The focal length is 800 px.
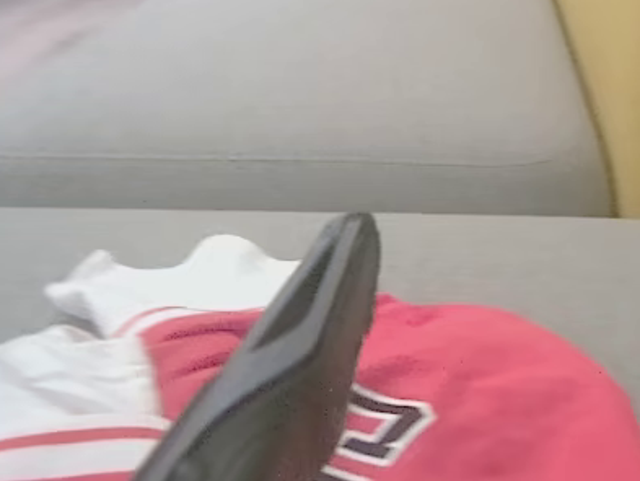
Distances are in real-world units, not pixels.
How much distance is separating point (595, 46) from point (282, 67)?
31.0cm

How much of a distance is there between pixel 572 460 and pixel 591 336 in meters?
0.106

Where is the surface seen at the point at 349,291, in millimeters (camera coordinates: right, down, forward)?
(4, 6, 99)

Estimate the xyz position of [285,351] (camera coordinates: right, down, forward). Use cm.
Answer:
(-0.3, 1.2, 9.0)

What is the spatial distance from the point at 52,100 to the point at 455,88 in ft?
1.115

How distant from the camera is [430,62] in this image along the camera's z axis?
76.3 cm

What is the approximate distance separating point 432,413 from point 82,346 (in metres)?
0.113

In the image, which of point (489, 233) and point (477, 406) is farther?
point (489, 233)

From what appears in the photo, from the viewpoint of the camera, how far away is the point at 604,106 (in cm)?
69.5

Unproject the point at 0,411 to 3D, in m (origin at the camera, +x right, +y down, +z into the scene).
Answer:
(-0.091, 0.049, 0.269)

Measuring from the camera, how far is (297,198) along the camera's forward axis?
0.650m

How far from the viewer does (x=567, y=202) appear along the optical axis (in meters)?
0.635

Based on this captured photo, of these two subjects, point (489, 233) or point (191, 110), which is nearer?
point (489, 233)

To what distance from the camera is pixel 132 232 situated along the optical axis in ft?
1.581

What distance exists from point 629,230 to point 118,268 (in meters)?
0.273

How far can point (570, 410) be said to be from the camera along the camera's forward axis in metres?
0.262

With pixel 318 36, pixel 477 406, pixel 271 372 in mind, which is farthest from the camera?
pixel 318 36

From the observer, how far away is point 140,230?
0.482m

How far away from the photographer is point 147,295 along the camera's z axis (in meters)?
0.366

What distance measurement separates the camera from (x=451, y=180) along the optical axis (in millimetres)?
630

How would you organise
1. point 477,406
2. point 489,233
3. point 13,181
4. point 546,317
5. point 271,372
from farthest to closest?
point 13,181
point 489,233
point 546,317
point 477,406
point 271,372

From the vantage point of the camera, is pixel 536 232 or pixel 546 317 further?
pixel 536 232

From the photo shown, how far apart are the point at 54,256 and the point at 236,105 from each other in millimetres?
281
